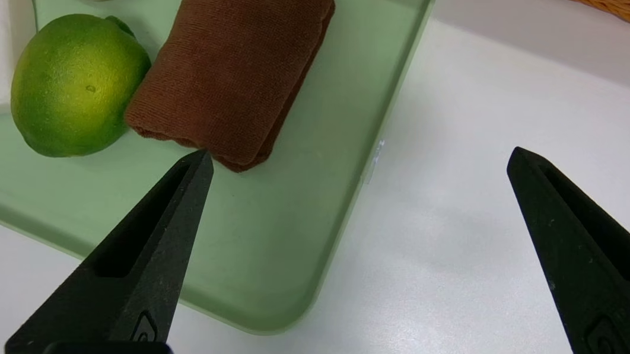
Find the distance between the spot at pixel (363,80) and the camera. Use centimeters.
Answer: 24.7
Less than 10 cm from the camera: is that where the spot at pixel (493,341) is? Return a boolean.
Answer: False
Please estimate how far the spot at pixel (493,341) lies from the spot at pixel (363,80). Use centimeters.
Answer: 18.3
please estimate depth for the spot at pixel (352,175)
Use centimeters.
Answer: 24.4
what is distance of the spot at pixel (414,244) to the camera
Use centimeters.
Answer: 24.1
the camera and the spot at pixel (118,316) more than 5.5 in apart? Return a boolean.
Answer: False
